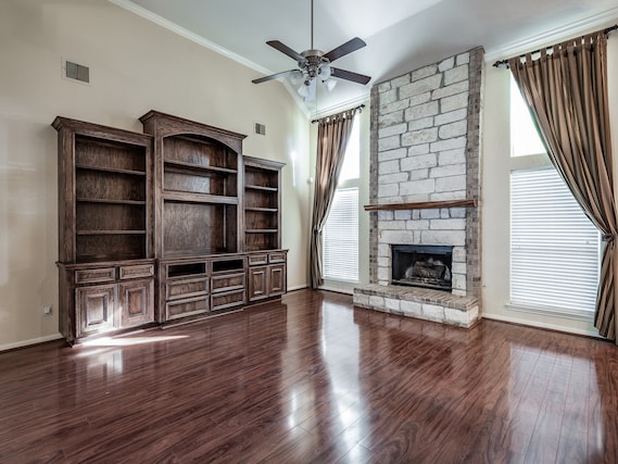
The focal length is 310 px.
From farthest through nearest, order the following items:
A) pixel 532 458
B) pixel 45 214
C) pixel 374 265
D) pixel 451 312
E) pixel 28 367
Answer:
pixel 374 265 > pixel 451 312 > pixel 45 214 > pixel 28 367 > pixel 532 458

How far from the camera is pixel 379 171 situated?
18.6 feet

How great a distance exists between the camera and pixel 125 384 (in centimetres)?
266

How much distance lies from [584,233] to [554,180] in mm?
728

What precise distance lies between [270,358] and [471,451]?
74.7 inches

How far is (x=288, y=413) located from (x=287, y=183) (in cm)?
485

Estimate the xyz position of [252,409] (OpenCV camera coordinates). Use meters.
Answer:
(-0.42, 1.30, 2.29)

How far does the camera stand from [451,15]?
4041 millimetres

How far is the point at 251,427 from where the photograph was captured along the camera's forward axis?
2.08 metres

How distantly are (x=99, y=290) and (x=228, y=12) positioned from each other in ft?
13.2

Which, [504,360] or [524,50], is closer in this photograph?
[504,360]

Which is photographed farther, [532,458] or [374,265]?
[374,265]

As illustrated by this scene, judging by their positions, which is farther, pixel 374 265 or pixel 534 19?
pixel 374 265

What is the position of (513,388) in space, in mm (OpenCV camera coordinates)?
(1684, 1291, 2623)

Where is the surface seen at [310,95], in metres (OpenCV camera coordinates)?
(0.01, -1.65, 3.78)

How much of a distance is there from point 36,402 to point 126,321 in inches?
58.0

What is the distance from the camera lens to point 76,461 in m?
1.76

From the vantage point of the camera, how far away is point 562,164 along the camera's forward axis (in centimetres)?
390

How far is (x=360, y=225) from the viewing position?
614cm

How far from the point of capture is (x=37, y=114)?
3566 millimetres

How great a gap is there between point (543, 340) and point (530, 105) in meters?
2.97

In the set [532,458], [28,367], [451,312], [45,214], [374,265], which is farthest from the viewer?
[374,265]

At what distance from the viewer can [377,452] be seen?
1.85 meters
